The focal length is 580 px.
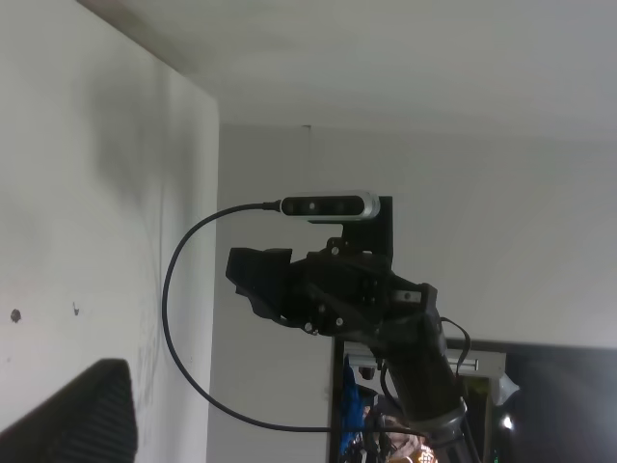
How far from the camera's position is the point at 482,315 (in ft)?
2.838

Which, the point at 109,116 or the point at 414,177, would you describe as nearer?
the point at 109,116

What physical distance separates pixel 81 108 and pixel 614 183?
72.3cm

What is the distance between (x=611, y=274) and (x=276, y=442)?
21.17 inches

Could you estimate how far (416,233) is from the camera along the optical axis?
2.804 ft

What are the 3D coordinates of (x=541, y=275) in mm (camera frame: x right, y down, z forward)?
(339, 65, 856)

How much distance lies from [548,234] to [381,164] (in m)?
0.260

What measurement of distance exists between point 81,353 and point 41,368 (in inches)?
2.12

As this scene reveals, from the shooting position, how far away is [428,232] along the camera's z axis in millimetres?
854

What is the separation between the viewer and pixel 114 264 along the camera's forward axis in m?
0.501

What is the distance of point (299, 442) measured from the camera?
0.839 meters

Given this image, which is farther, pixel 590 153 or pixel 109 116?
pixel 590 153

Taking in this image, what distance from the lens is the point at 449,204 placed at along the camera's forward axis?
84.9cm

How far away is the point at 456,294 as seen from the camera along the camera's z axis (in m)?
0.862

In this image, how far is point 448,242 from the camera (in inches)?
33.64

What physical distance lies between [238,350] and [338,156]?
30.8cm

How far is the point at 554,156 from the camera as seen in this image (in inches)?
32.92

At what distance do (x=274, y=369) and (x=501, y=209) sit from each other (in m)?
0.397

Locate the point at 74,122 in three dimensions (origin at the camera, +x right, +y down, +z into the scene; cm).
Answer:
(-16.8, -7.8, 42.8)

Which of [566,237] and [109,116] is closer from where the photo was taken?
[109,116]

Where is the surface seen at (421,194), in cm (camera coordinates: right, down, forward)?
(16.6, -5.2, 84.9)
